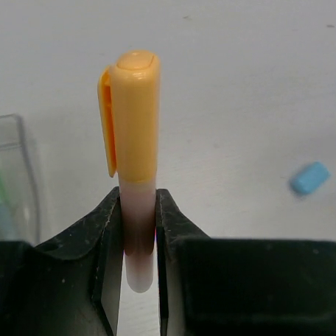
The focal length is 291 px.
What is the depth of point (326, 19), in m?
0.397
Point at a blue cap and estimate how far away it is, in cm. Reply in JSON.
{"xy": [309, 177], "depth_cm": 33.2}
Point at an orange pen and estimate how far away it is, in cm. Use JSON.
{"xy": [134, 130], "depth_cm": 9.1}
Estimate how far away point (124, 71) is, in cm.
8.0
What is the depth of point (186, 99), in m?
0.353
